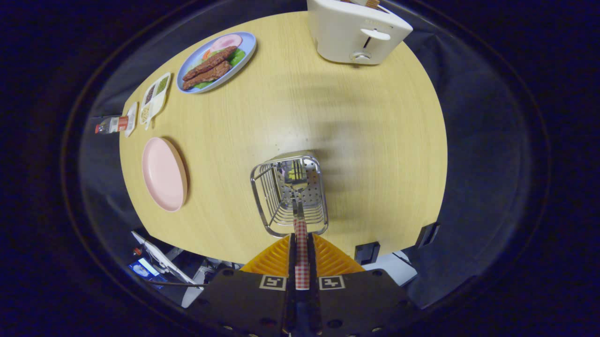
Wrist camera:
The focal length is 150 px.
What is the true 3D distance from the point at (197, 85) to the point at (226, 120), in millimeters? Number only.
128
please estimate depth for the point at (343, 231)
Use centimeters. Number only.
27.7
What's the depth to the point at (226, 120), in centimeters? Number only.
23.6
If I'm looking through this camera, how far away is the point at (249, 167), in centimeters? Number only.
25.6
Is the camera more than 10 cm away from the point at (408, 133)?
yes
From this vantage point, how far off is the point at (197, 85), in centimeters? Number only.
19.7
